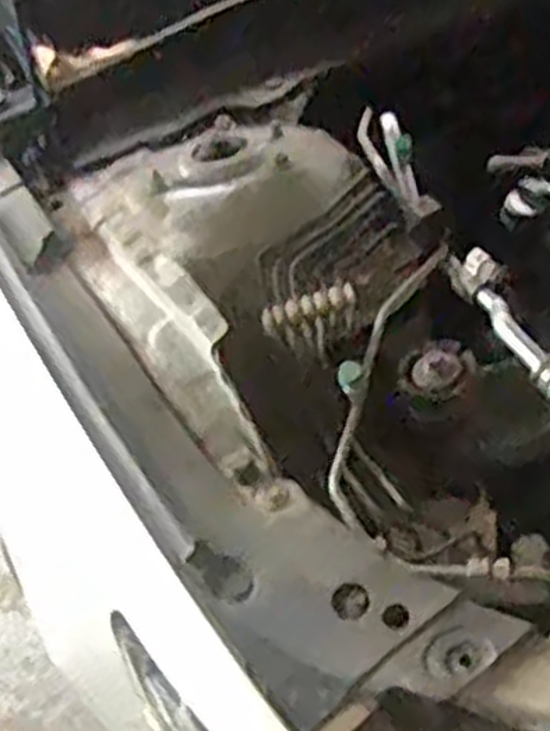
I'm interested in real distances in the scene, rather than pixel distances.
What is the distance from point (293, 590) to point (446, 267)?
34.5 cm

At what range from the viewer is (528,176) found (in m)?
0.877

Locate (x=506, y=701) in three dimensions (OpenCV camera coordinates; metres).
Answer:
(0.144, 0.209, 0.573)

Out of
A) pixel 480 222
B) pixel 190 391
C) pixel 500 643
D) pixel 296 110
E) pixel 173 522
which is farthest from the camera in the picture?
pixel 296 110

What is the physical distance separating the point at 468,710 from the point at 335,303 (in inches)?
14.10

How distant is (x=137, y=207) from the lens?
91.1cm

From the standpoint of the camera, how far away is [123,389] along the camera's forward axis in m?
0.765

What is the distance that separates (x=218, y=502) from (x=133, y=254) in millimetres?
270

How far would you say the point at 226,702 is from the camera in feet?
2.014

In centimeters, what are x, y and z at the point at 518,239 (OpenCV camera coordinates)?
(21.3, -10.9, 84.4)

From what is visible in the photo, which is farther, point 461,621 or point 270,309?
point 270,309

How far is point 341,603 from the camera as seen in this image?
626 mm

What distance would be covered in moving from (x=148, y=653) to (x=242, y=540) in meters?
0.106

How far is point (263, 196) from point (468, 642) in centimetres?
45.9

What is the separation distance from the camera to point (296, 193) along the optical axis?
2.904 feet

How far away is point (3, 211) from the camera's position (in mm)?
921

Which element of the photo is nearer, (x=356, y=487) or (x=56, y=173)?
(x=356, y=487)

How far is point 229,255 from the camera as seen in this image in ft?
2.773

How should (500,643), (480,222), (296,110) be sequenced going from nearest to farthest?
(500,643)
(480,222)
(296,110)

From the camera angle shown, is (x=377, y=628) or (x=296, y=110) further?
(x=296, y=110)

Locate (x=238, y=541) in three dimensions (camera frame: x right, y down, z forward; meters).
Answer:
(-0.026, 0.124, 0.666)

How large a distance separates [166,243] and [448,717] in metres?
0.480

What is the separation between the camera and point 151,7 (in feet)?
3.732
